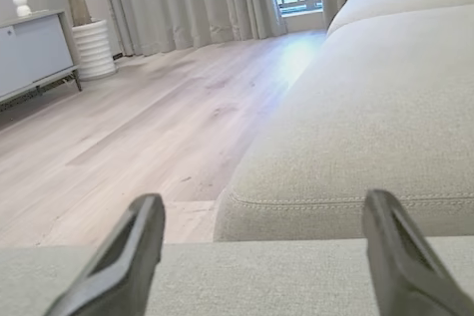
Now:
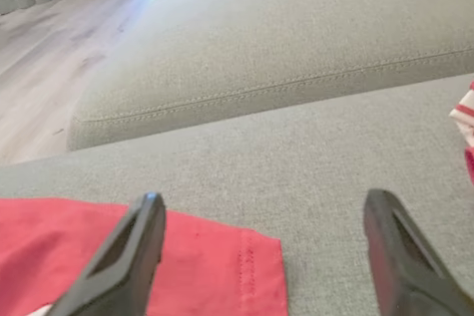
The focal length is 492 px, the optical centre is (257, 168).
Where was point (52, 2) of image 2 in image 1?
[190, 49]
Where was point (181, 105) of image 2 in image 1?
[344, 202]
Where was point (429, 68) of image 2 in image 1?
out of view
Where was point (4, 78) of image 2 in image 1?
[141, 117]
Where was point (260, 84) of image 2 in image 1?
[433, 193]
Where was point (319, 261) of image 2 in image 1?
out of view
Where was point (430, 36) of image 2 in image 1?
out of view
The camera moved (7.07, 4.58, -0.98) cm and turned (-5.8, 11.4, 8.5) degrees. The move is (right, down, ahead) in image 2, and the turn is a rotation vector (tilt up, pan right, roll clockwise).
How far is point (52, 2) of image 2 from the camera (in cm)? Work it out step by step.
Match in image 1: (190, 49)
Lens distortion: small
Without the rotation = (190, 49) rotated by (5.8, -11.4, -8.5) degrees = (60, 7)
Shift in x = 60 − 52 = 8 px, too small to triangulate
Estimated depth ≈ 347.1 cm
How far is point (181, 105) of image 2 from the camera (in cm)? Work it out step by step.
Match in image 1: (344, 202)
Lens distortion: small
Without the rotation = (344, 202) rotated by (5.8, -11.4, -8.5) degrees = (246, 146)
Shift in x = 246 − 181 = 65 px
Pixels from centre = 246 − 257 = -11 px
Depth = (focal length × move right − pixels from centre × move ahead) ÷ shift = (492 × 7.07 − (-11) × (-0.98)) ÷ 65 = (3478.44 − 10.78) ÷ 65 = 3467.66 ÷ 65 = 53.3 cm
